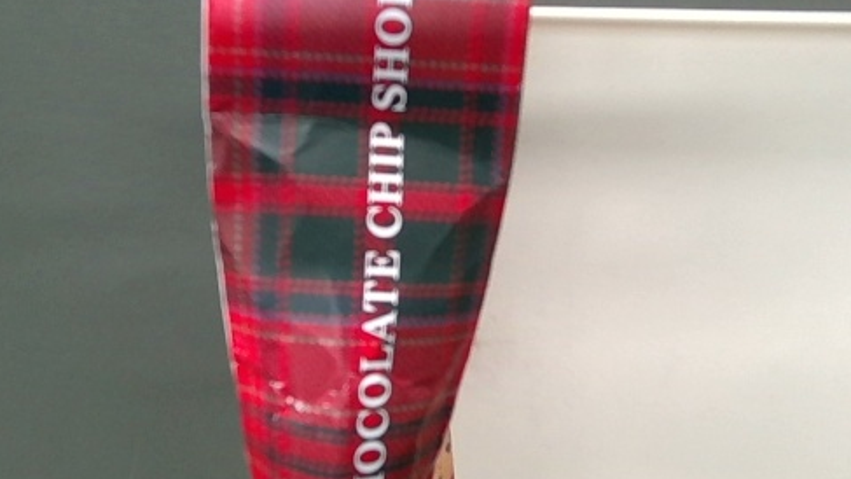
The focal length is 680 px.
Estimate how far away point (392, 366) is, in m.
0.077
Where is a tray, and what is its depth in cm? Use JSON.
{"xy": [724, 320], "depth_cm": 27.9}
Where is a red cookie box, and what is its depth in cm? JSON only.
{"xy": [364, 180], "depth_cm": 7.2}
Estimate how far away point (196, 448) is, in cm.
31.8
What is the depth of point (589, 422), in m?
0.297
